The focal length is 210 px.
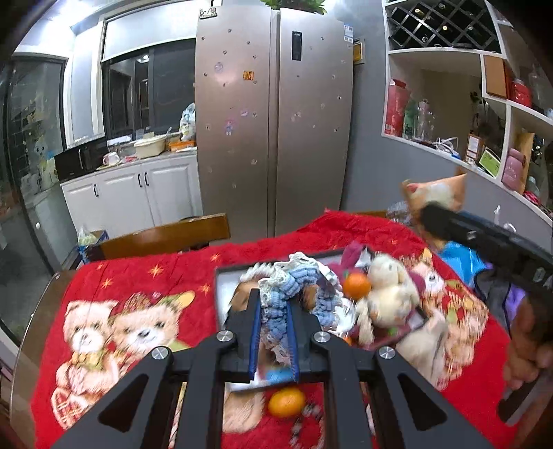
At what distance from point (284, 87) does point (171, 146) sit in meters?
1.01

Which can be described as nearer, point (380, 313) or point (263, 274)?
point (380, 313)

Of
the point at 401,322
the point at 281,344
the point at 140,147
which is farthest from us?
the point at 140,147

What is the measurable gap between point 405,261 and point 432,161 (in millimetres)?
614

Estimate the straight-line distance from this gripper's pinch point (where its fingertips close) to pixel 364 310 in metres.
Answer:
0.18

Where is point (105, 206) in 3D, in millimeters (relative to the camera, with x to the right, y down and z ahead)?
(-1380, -261, 1344)

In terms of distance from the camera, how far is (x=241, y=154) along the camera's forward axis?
42.79 inches

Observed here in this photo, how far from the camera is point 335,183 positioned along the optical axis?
1.30m

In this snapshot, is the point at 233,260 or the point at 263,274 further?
the point at 233,260

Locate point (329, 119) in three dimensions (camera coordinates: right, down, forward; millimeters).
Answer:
(336, -693, 1065)

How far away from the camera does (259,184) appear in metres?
1.21

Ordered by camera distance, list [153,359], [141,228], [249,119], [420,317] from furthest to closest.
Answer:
[141,228]
[249,119]
[420,317]
[153,359]

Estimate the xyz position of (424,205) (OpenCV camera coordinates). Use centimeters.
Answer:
(9.8, -2.1, 10.9)

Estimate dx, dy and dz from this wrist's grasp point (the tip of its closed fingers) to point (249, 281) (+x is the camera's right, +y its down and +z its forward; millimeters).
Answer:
(-30, 22, 142)

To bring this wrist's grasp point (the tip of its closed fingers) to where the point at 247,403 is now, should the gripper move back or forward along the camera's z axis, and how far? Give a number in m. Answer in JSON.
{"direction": "forward", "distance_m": 0.072}

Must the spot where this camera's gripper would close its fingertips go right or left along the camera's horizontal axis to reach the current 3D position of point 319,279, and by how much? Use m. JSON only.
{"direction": "right", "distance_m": 0.028}

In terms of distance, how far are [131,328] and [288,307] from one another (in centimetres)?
31.7

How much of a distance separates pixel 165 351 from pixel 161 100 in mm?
2094

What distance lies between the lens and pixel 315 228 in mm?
535

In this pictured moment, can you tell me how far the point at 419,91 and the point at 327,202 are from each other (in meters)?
0.95

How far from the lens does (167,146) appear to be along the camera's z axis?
1.49 metres

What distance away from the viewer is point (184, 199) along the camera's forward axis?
1.55m

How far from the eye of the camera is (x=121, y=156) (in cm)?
135.5

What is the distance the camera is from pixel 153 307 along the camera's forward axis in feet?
1.04

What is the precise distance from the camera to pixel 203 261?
1.390 ft

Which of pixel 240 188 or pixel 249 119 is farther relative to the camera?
pixel 240 188

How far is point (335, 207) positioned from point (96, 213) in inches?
76.30
